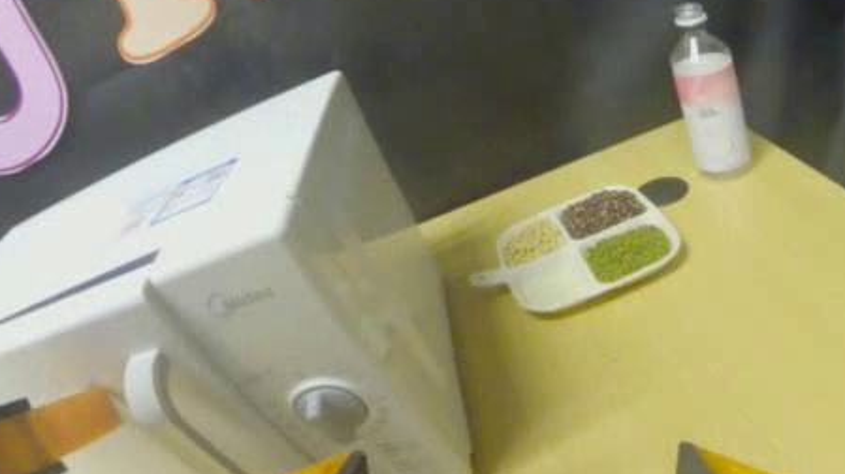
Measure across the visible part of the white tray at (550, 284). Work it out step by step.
Actual size: about 17.2 cm
Edges: (494, 285), (663, 215)
Size in pixels = sqrt((663 - 494)^2 + (285 - 215)^2) = 183 px
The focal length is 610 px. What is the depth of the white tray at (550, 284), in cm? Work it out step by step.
Distance = focal length * actual size / size in pixels = 610 * 17.2 / 183 = 57.3 cm
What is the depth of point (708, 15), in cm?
65.1
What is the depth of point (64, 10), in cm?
48.0
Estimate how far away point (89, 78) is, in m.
0.531
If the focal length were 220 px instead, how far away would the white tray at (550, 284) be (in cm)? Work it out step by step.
Distance = focal length * actual size / size in pixels = 220 * 17.2 / 183 = 20.7 cm
